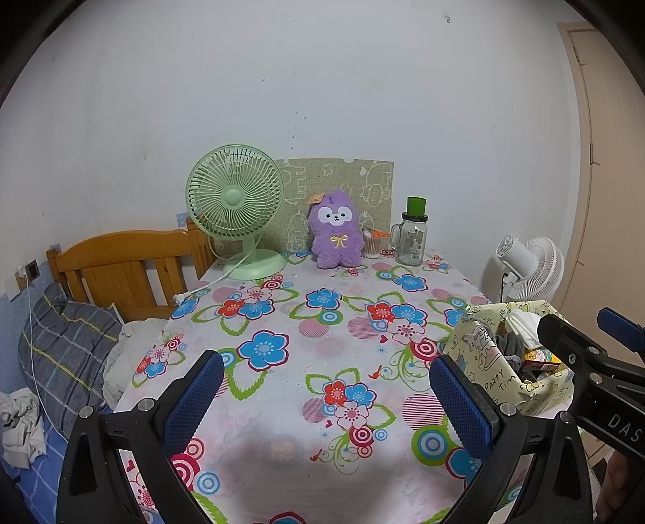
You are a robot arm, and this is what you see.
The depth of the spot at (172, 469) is 42 millimeters.
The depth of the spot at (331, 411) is 275 millimeters.
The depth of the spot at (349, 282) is 578 millimeters.
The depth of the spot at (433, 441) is 223 millimeters.
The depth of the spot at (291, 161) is 649 millimeters.
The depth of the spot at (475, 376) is 249 millimeters.
